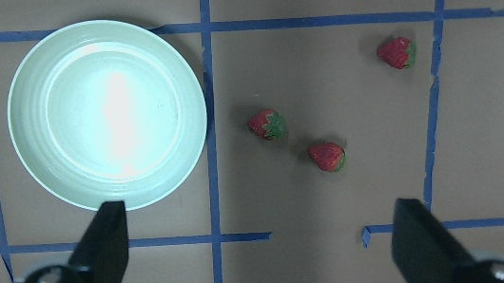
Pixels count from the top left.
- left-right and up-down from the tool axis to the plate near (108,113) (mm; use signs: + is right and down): -141, 33
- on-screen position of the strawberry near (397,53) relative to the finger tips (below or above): above
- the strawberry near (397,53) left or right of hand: right
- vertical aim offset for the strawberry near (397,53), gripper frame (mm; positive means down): -30
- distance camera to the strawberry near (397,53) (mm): 433
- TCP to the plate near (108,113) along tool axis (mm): 299
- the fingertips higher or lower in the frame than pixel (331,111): lower
